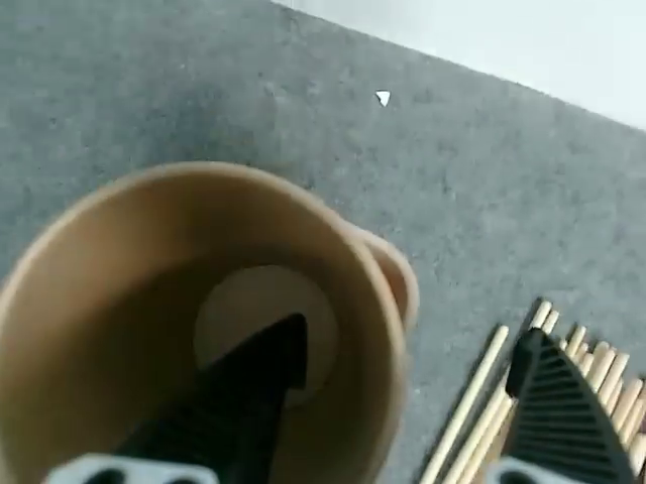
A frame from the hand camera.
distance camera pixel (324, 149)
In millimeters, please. 298
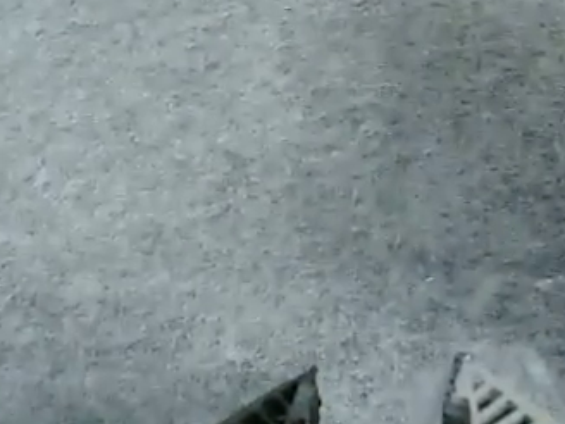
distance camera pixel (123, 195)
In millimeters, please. 296
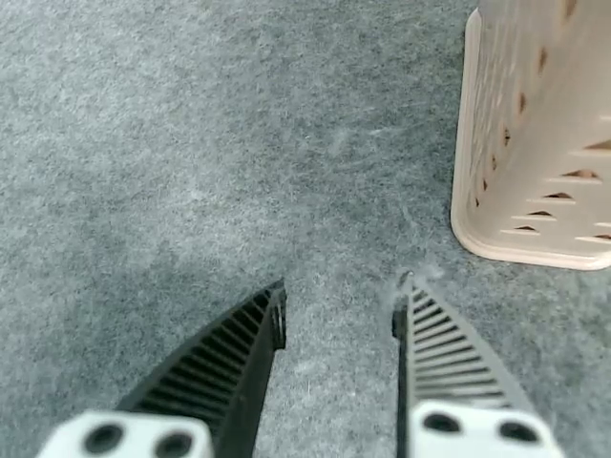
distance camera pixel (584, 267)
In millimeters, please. 179
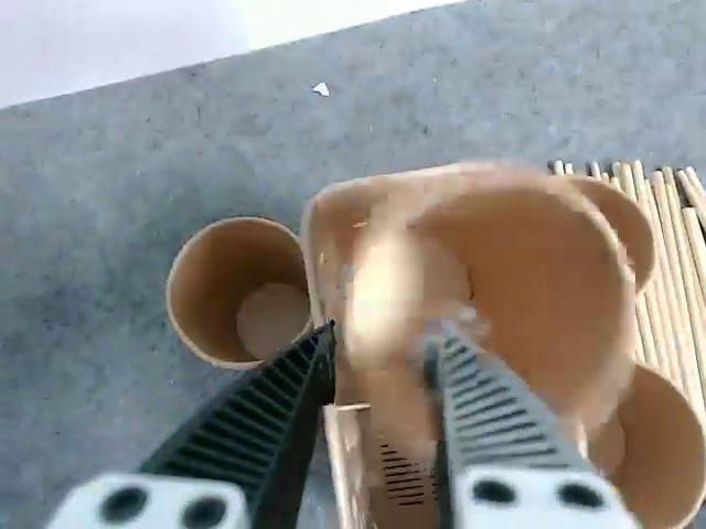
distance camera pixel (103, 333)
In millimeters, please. 310
